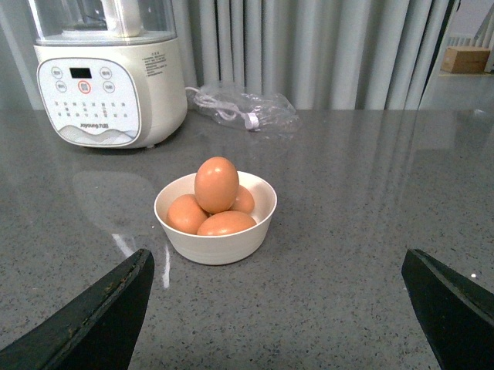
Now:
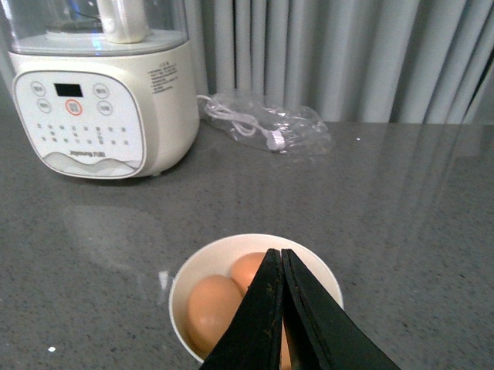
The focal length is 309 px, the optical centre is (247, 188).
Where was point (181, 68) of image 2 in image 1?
[170, 58]
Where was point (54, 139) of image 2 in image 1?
[68, 114]
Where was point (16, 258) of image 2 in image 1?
[40, 200]
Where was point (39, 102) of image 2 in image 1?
[57, 83]
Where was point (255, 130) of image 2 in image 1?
[236, 115]
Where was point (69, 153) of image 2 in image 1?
[80, 125]
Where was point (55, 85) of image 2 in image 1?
[70, 69]
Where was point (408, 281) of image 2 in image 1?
[341, 208]
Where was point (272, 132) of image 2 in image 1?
[248, 114]
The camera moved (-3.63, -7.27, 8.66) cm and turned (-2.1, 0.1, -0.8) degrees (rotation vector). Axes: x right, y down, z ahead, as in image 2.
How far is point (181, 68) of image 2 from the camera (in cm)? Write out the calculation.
Same point in image 1: (170, 58)
Lens distortion: small
Without the rotation = (170, 58) rotated by (2.1, -0.1, 0.8) degrees = (170, 43)
Shift in y = 43 − 68 = -25 px
Pixels from centre = 43 − 188 = -145 px
Depth = (focal length × move down − pixels from centre × move ahead) ÷ shift = (309 × (-7.27) − (-145) × 8.66) ÷ (-25) = (-2246.43 − (-1255.7)) ÷ (-25) = -990.73 ÷ (-25) = 39.6 cm
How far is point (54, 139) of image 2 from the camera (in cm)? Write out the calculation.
Same point in image 1: (68, 114)
Lens distortion: small
Without the rotation = (68, 114) rotated by (2.1, -0.1, 0.8) degrees = (67, 99)
Shift in y = 99 − 139 = -40 px
Pixels from centre = 99 − 188 = -89 px
Depth = (focal length × move down − pixels from centre × move ahead) ÷ shift = (309 × (-7.27) − (-89) × 8.66) ÷ (-40) = (-2246.43 − (-770.74)) ÷ (-40) = -1475.69 ÷ (-40) = 36.9 cm
